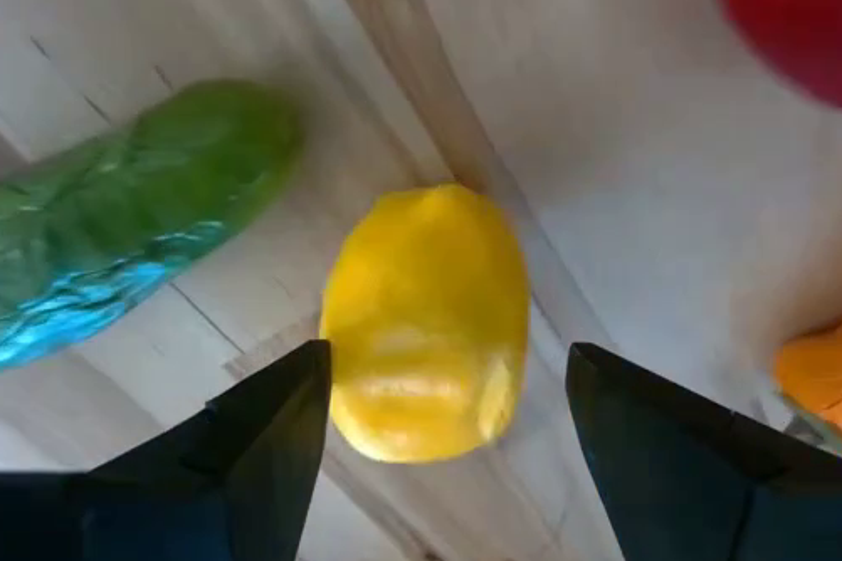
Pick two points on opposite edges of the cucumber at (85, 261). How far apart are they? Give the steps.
Real span ≈ 3.6 cm
Edge pixels: (39, 162), (113, 320)
Apparent span = √((113 - 39)² + (320 - 162)²) = 174 px
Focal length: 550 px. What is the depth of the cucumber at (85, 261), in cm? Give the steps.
Distance from the camera = focal length · real span / apparent span = 550 · 3.6 / 174 = 11.4 cm
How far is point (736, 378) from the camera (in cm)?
16.6
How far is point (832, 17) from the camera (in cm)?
7.8
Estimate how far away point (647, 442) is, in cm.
7.9
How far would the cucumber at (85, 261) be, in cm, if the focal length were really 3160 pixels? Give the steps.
Distance from the camera = focal length · real span / apparent span = 3160 · 3.6 / 174 = 65.4 cm
